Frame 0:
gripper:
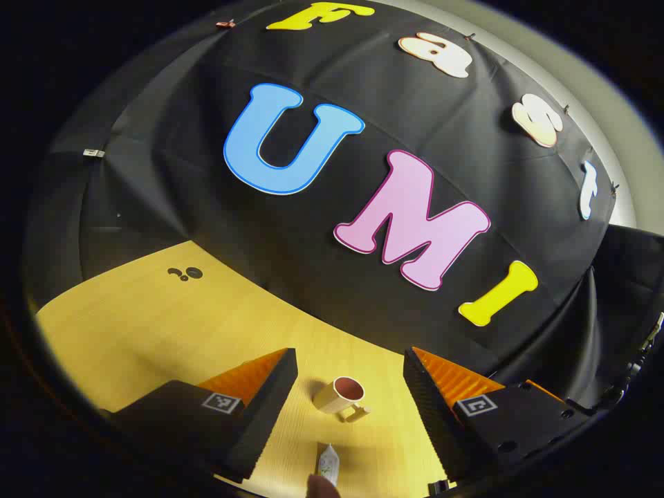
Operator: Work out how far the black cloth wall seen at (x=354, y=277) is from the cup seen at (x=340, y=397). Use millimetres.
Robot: 367 mm
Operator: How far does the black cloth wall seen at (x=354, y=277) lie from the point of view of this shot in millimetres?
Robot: 619 mm
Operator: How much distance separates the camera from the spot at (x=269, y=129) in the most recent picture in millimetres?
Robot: 473 mm
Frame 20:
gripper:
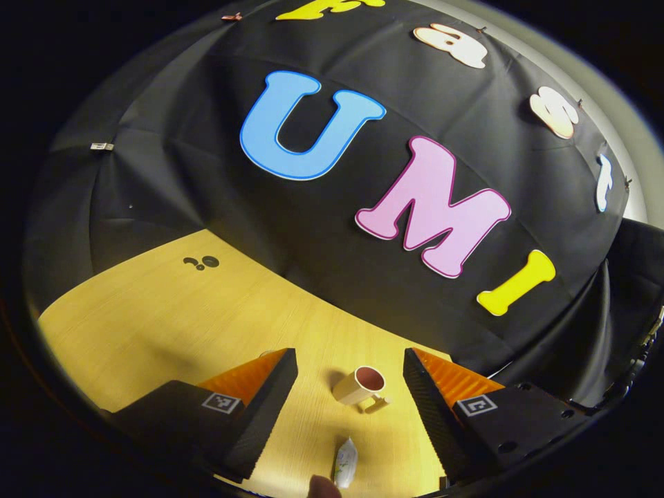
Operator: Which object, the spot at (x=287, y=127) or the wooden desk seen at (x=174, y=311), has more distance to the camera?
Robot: the spot at (x=287, y=127)
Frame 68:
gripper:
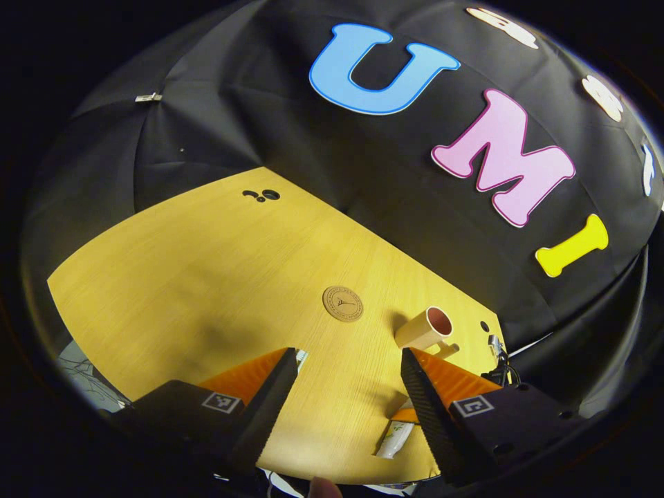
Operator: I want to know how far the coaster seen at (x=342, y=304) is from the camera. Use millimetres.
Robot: 454 mm
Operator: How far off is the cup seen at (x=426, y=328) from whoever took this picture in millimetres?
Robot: 364 mm
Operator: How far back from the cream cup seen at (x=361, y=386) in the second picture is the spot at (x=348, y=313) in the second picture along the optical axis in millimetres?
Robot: 399 mm
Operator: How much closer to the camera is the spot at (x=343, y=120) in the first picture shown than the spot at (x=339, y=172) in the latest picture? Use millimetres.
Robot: 175 mm
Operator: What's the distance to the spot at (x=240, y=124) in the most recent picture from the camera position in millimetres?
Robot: 582 mm
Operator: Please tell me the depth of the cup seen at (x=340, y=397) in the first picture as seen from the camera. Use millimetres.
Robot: 353 mm
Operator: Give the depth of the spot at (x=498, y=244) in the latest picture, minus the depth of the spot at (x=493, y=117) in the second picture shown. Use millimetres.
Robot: 188 mm
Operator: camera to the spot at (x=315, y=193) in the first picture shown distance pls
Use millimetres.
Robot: 529 mm
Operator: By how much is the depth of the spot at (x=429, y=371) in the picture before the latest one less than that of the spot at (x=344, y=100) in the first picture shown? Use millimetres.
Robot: 326 mm
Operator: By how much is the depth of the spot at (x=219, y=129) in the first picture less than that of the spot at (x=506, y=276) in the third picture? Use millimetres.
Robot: 98 mm
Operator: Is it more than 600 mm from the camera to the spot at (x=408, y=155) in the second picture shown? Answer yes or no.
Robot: no
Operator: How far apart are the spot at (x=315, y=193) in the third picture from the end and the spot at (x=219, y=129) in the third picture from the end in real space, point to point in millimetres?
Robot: 369 mm
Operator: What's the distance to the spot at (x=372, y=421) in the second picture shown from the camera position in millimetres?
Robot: 362 mm
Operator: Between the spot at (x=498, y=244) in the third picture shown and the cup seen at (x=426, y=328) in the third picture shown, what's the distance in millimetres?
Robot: 413 mm
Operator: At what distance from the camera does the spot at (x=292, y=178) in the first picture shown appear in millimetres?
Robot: 516 mm
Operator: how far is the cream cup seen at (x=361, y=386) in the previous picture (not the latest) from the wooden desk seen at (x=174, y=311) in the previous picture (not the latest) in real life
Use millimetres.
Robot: 444 mm
